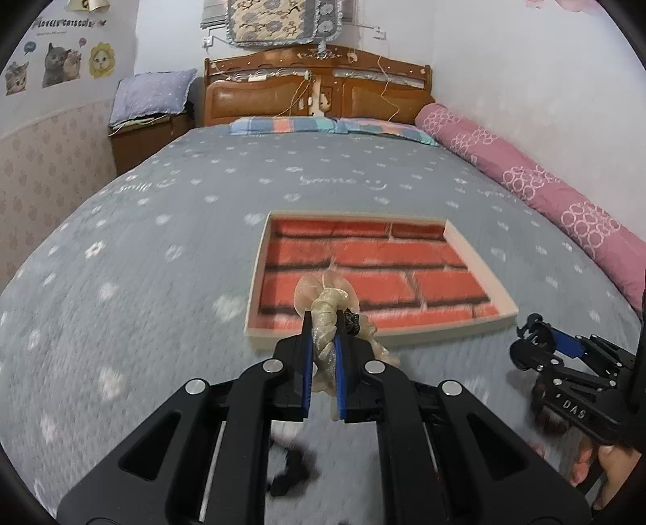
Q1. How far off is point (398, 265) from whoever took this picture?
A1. About 0.365 meters.

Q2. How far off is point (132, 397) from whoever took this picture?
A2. About 0.163 meters.

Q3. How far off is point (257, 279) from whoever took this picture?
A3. About 0.283 meters.

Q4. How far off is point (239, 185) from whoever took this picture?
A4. About 0.595 meters.

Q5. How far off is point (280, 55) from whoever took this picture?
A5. About 1.392 meters.

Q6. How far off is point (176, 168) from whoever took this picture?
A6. About 0.723 meters.

